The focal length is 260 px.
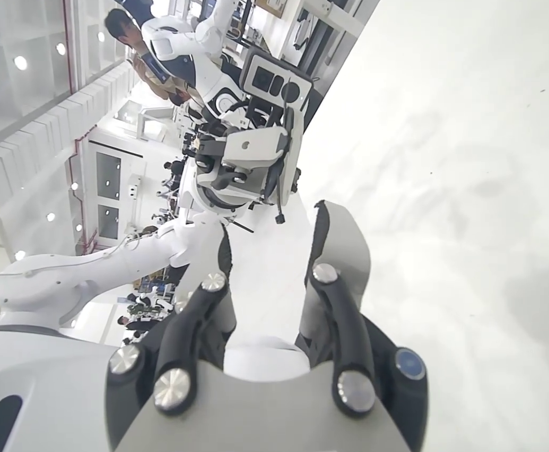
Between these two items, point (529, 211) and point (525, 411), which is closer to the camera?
point (525, 411)

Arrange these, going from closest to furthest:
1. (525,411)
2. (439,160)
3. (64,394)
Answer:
(525,411)
(439,160)
(64,394)

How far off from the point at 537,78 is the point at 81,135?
6661 millimetres

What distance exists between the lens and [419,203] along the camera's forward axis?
10.25 inches

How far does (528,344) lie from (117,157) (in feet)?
22.327

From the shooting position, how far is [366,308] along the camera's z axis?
290 millimetres

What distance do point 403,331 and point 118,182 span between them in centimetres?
680.6

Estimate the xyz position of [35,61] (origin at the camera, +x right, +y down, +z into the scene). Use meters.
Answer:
(-4.058, -2.802, 3.981)

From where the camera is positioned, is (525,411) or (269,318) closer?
(525,411)

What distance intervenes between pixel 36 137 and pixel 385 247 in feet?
19.264

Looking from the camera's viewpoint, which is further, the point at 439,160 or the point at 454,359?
the point at 439,160

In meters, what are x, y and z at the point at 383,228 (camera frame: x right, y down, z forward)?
(0.137, 0.002, 0.297)

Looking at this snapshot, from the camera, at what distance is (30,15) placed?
3.635 m

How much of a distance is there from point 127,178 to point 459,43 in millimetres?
6673

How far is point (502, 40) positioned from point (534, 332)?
25.3 cm

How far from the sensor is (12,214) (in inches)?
164.00

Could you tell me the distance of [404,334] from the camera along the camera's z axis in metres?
0.242

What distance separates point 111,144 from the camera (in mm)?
5436

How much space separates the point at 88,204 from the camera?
18.827 feet

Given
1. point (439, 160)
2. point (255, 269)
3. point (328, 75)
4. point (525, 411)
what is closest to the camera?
point (525, 411)

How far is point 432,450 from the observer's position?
199 mm

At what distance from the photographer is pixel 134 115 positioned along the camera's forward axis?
5.731 m

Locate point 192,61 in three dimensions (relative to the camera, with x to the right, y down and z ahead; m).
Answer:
(-0.438, -0.896, 1.281)
